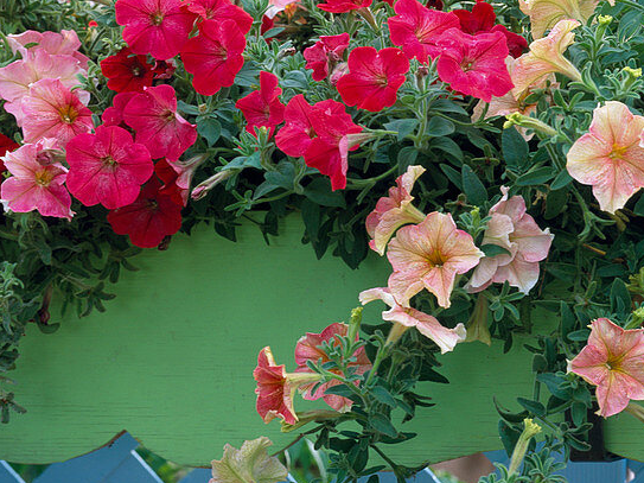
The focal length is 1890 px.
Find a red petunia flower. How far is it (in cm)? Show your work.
Location: (319, 135)
Edge pixels: (289, 97), (346, 184)
Size in the image = sqrt((346 - 289)**2 + (184 - 97)**2) = 104 px
Real size ~ 6.6 cm
Distance = focal length * real size / size in the image = 1890 * 6.6 / 104 = 119.9 cm
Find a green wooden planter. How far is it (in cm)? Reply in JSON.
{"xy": [279, 300], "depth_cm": 137.1}
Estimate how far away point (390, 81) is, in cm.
120.3
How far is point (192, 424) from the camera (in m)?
1.388
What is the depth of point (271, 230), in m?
1.342
